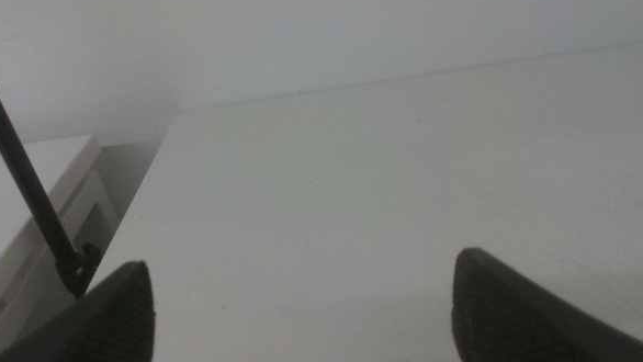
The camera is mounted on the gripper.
Prompt: You're trying to reach the thin black rod @ (7, 148). Move left or right?
Response: I'm going with left.

Prompt: remaining end effector advance to the thin black rod @ (7, 148)? No need to be exact.
Response: Roughly 28 centimeters ahead of the tips.

